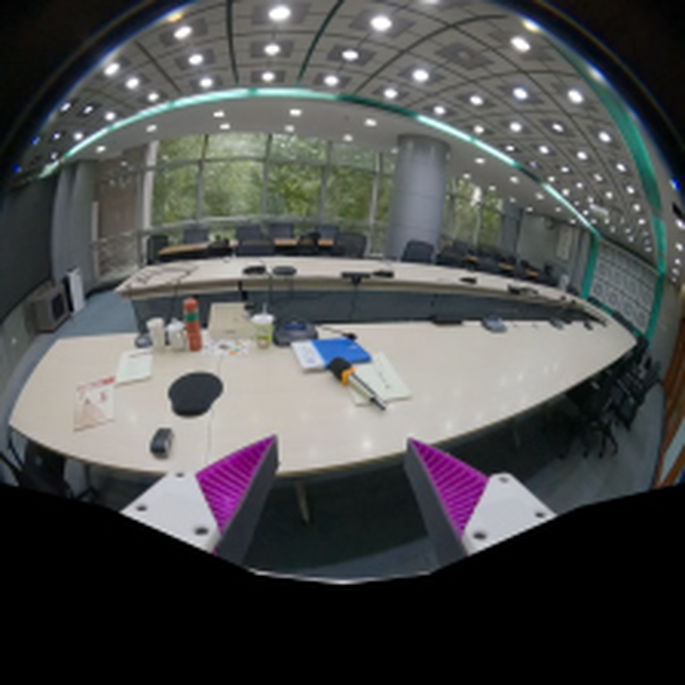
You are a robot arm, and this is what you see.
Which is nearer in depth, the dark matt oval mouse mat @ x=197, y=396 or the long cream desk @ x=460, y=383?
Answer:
the dark matt oval mouse mat
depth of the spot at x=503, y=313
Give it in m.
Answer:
3.657 meters
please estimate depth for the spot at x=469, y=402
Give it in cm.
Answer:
93.3 centimeters
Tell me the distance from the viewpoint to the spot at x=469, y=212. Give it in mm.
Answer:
6789 millimeters
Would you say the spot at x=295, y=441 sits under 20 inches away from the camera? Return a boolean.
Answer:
false
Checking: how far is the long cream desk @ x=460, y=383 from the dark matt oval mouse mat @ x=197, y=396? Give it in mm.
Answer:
1014 millimeters
